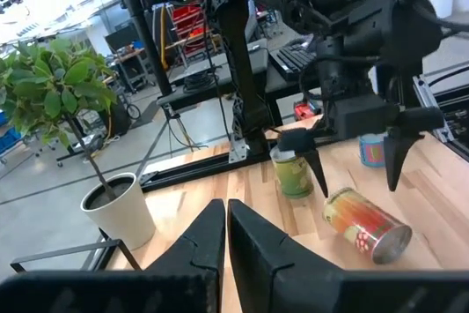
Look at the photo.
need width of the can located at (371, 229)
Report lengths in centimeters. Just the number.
6.5
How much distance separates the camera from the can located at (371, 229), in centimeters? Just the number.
38.6
